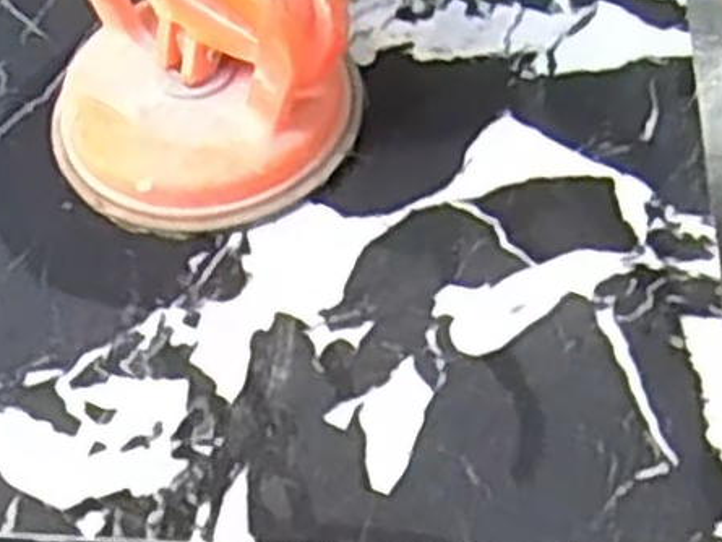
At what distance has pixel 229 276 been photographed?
1.299 feet

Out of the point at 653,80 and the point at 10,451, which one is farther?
the point at 653,80

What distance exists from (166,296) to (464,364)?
106 mm

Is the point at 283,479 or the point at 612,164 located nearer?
the point at 283,479

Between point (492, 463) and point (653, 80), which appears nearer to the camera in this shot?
point (492, 463)

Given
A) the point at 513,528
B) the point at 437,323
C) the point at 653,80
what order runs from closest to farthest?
the point at 513,528
the point at 437,323
the point at 653,80

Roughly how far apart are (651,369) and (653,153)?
9.1cm

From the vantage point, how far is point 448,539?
0.336 meters

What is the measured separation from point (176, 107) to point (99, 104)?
28 mm

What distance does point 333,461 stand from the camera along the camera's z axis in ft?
1.152

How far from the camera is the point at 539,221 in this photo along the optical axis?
0.399 meters

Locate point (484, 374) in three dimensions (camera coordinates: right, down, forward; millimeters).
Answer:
(40, 34, 368)

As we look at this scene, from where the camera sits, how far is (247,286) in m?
0.393

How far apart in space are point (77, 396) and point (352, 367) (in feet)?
0.300

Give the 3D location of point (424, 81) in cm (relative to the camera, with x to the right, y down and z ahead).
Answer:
(2.5, -7.4, 44.3)

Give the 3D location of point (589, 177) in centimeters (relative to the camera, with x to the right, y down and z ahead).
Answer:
(8.3, -3.4, 41.0)

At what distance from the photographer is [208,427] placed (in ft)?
1.189

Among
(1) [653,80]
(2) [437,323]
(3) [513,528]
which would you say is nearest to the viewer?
(3) [513,528]

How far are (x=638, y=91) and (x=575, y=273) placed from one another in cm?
8.8

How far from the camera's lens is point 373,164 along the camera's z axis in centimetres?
41.9

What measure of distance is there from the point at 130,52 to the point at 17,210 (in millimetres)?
72

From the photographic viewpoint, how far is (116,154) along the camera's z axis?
40.1 centimetres

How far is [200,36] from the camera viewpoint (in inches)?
15.55
